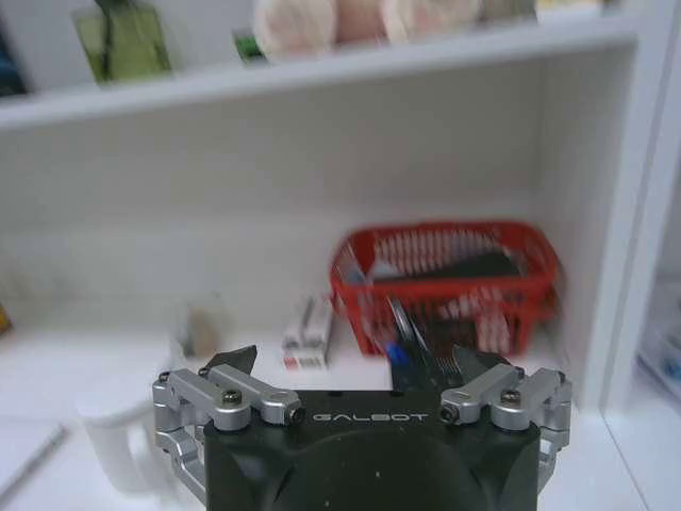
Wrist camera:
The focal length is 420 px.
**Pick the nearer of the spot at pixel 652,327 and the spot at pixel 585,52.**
the spot at pixel 585,52

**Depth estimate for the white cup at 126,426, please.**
13.5 in

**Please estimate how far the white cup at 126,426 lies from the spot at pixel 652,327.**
20.7 in

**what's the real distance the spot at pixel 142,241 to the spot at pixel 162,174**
5.1 in

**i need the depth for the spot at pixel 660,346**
16.1 in

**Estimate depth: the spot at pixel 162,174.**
24.2 in

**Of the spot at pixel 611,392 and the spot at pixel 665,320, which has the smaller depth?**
the spot at pixel 611,392

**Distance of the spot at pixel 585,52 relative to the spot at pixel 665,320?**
11.9 in

